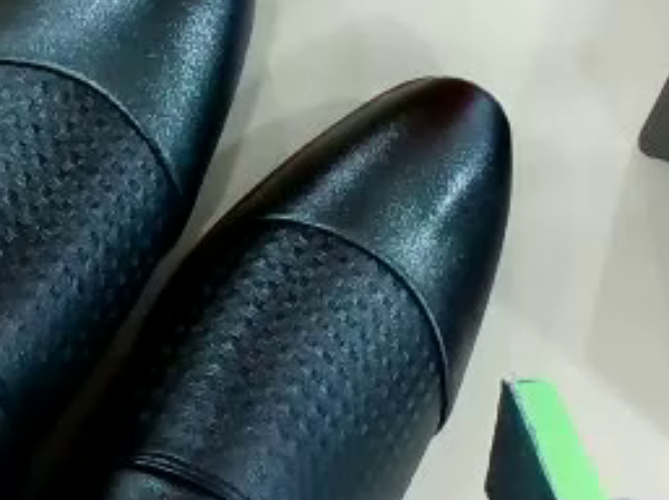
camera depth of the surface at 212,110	23.3 cm
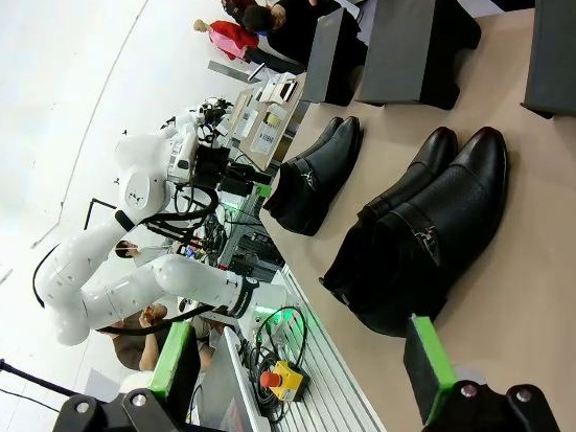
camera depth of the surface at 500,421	8.5 cm
